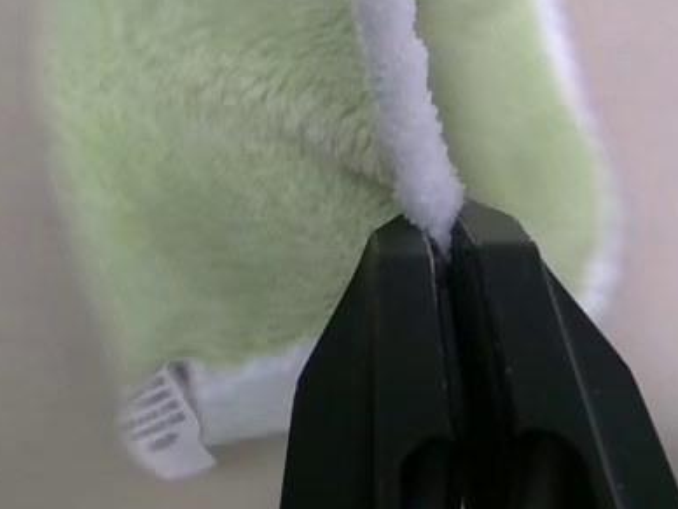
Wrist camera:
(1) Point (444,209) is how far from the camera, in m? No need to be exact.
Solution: approximately 0.08m
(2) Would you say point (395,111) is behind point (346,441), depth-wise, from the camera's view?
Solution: yes
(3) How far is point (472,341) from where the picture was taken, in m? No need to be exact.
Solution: approximately 0.07m
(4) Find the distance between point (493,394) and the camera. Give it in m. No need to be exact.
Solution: approximately 0.06m
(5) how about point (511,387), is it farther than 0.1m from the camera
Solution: no
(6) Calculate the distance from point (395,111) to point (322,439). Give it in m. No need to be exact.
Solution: approximately 0.04m
